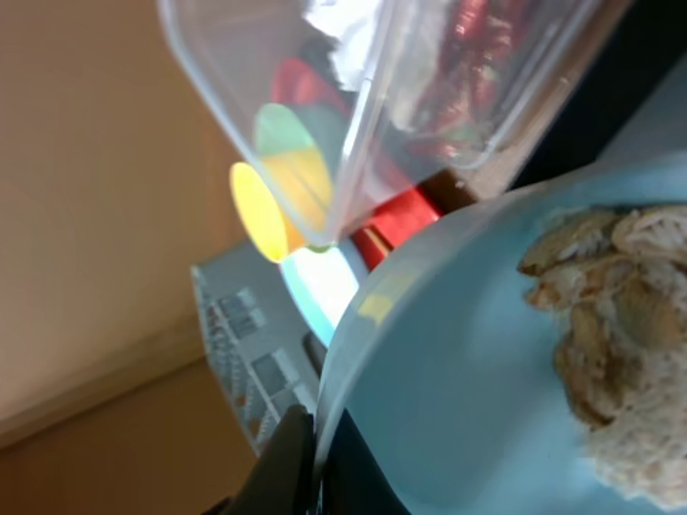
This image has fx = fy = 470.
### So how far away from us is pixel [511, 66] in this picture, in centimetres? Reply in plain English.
Looks like 19.2 cm.

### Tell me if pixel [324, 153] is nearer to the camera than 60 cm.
yep

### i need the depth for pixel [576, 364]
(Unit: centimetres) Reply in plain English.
Close to 12.4 cm.

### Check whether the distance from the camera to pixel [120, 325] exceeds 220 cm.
nope

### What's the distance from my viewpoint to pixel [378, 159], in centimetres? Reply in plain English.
Depth: 18.2 cm.

